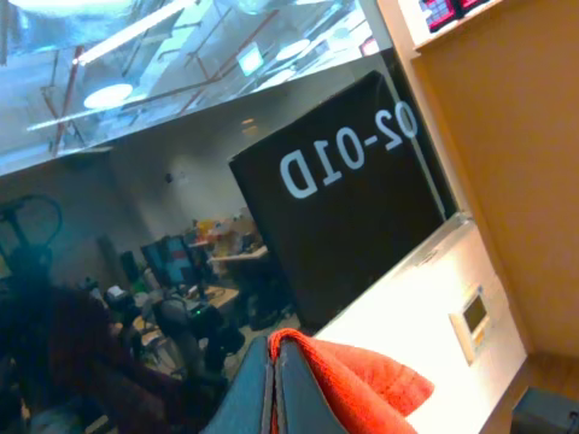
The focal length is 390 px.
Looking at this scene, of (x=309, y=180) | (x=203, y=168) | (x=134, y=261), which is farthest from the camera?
(x=309, y=180)

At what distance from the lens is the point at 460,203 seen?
96.3cm

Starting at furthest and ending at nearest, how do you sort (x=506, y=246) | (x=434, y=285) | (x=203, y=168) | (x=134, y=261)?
(x=506, y=246)
(x=434, y=285)
(x=203, y=168)
(x=134, y=261)

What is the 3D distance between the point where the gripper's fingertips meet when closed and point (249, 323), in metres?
0.552

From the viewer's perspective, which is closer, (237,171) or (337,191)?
(237,171)

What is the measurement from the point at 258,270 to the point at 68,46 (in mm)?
430

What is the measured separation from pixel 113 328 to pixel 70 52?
15.15 inches

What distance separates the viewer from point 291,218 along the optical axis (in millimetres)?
697

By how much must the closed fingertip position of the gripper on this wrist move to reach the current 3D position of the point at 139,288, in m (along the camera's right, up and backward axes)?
(-0.208, -0.067, -0.449)

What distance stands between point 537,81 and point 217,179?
24.75 inches

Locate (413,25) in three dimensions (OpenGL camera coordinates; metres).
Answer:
(0.280, 0.435, -0.894)

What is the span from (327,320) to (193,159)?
0.366m

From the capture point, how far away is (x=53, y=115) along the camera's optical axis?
51.0 cm

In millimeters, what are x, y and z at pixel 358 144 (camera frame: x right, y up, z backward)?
(142, 151, -813)

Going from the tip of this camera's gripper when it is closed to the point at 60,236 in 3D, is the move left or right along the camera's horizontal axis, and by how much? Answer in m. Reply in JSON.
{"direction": "left", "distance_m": 0.294}

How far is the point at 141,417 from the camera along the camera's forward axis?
20.53 inches

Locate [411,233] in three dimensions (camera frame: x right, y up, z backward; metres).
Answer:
(0.268, -0.036, -0.868)

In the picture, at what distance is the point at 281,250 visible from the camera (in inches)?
26.66

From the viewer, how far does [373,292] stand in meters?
0.759

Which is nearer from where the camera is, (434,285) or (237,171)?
(237,171)

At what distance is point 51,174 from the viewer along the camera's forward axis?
501 millimetres

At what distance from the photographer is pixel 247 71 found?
27.07 inches

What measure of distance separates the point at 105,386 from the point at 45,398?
0.226ft

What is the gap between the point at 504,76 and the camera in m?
0.787

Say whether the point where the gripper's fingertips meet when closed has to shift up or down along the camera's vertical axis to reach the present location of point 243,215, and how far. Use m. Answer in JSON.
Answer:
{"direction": "up", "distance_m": 0.037}

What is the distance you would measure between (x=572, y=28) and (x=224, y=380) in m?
0.822

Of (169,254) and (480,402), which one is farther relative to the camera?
(480,402)
